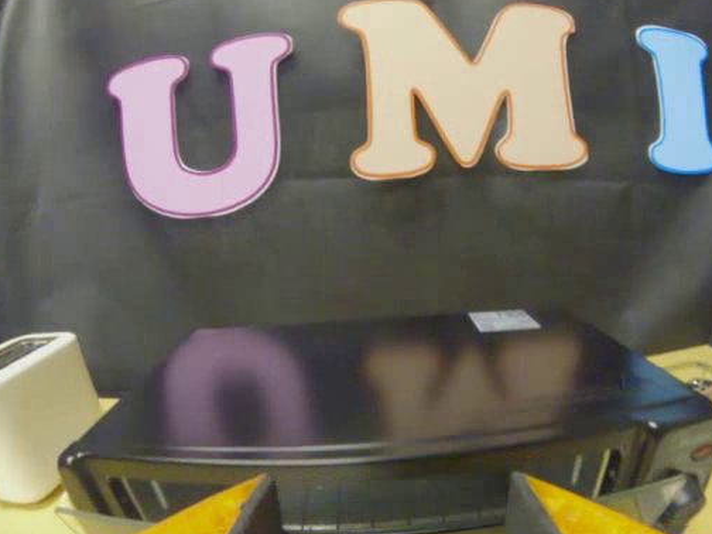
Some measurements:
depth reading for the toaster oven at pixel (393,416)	206 millimeters
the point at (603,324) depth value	666 millimeters
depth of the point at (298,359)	295 millimeters
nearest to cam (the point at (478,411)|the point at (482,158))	The point at (478,411)
